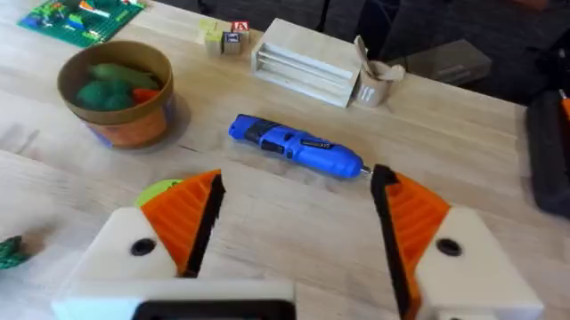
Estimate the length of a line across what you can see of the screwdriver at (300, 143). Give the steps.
True size ≈ 4.8 cm
Edges: (294, 162), (305, 132)
Size in the image = √((305 - 294)² + (162 - 132)²) = 32 px
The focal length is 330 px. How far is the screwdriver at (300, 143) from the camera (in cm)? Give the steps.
Distance = focal length · true size / size in the image = 330 · 4.8 / 32 = 49.5 cm
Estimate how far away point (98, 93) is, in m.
0.412
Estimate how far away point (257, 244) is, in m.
0.436
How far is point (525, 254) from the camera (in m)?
0.467
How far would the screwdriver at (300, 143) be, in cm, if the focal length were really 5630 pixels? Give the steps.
Distance = focal length · true size / size in the image = 5630 · 4.8 / 32 = 844.5 cm
